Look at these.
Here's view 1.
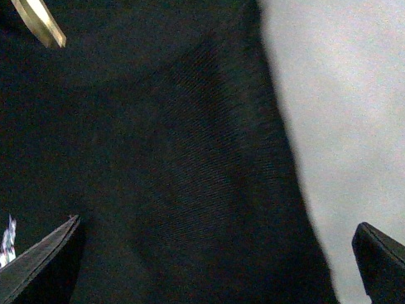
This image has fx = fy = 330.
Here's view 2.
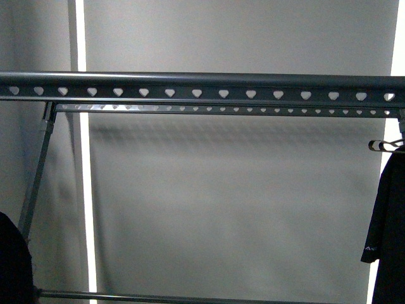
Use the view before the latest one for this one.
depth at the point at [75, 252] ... 0.091 m
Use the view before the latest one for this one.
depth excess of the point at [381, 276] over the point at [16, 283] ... 0.024 m
